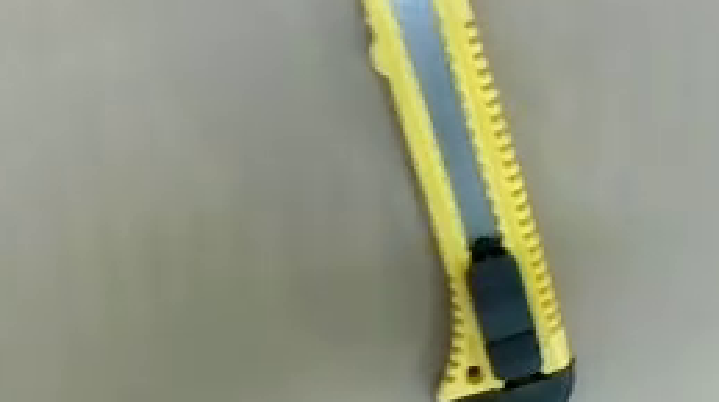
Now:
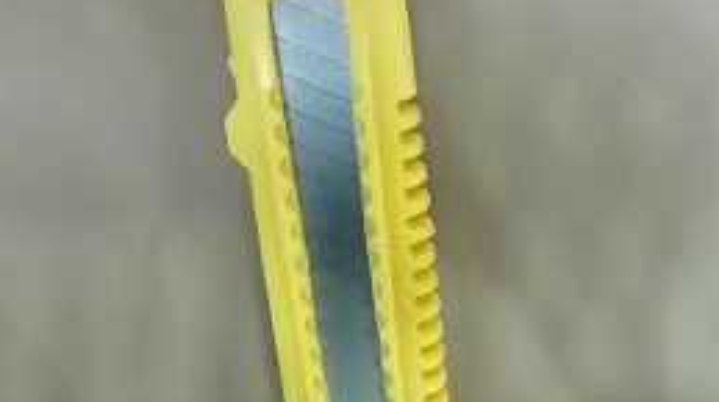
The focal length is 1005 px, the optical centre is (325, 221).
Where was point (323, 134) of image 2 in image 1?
[427, 49]
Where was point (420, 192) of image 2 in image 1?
[486, 73]
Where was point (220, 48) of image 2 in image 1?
[361, 13]
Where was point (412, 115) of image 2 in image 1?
[473, 29]
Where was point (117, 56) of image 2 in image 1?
[302, 29]
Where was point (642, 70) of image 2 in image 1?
out of view
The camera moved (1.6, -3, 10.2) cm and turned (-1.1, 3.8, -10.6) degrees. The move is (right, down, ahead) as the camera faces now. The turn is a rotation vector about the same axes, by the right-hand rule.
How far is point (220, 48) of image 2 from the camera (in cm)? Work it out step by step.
In image 1: (361, 13)
Lens distortion: small
With the camera's turn undone = (361, 13) rotated by (1.1, -3.8, 10.6) degrees = (334, -3)
Shift in x = 334 - 220 = 114 px
Pixels from centre = 334 - 325 = 9 px
Depth = (focal length * move right - pixels from centre * move ahead) / shift = (1005 * 1.6 - 9 * 10.2) / 114 = (1608 - 91.8) / 114 = 1516.2 / 114 = 13.3 cm
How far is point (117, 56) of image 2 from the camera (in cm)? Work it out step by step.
In image 1: (302, 29)
Lens distortion: small
With the camera's turn undone = (302, 29) rotated by (1.1, -3.8, 10.6) degrees = (273, 1)
Shift in x = 273 - 117 = 156 px
Pixels from centre = 273 - 325 = -52 px
Depth = (focal length * move right - pixels from centre * move ahead) / shift = (1005 * 1.6 - (-52) * 10.2) / 156 = (1608 - (-530.4)) / 156 = 2138.4 / 156 = 13.7 cm
